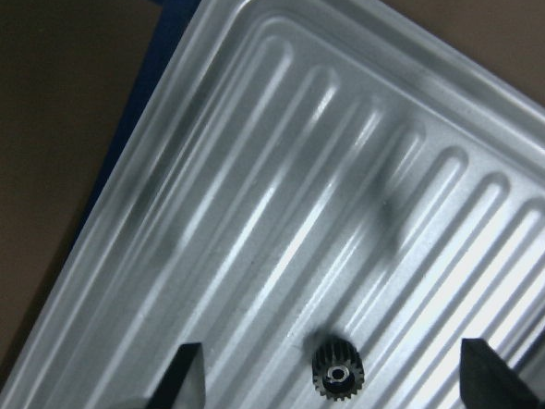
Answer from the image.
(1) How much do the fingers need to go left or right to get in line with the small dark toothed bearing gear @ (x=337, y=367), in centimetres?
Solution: right 0.5
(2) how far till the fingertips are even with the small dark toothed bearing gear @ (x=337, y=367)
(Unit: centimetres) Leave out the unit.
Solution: 1.9
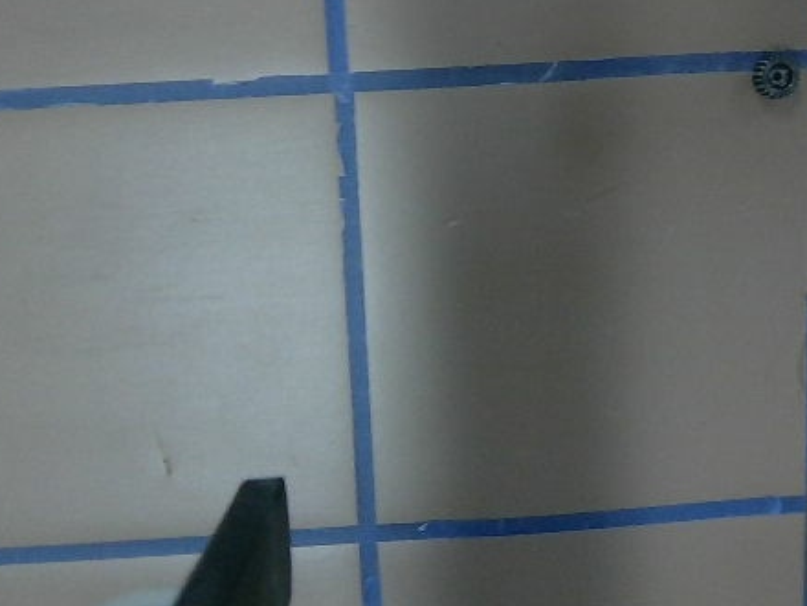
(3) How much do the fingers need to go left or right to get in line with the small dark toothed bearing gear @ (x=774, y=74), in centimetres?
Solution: right 13.5
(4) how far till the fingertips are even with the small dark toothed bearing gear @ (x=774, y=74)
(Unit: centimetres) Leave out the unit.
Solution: 27.8
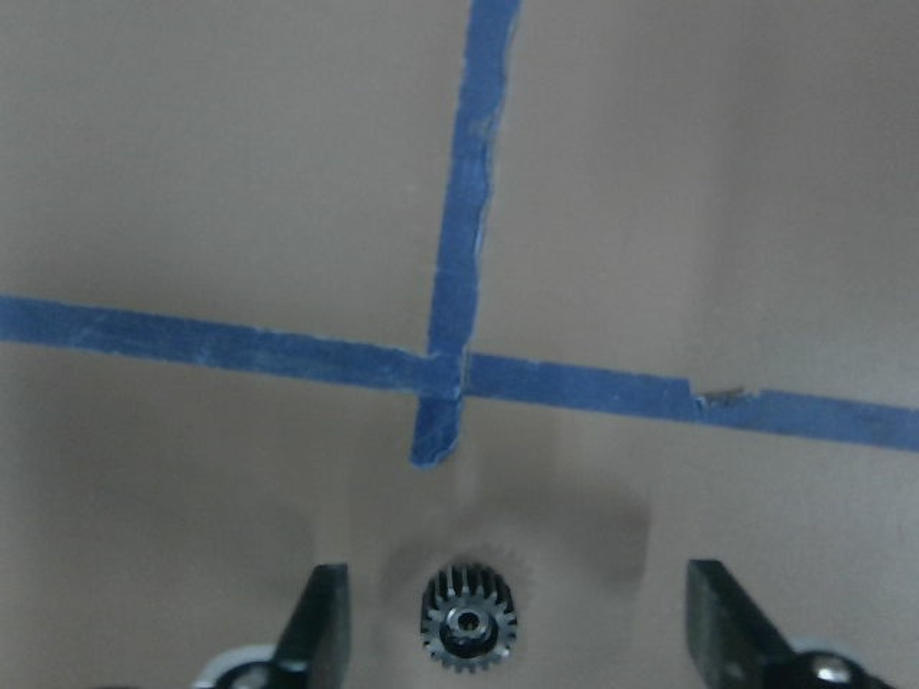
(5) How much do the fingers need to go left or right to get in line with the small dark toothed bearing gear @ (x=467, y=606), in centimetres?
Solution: left 1.1
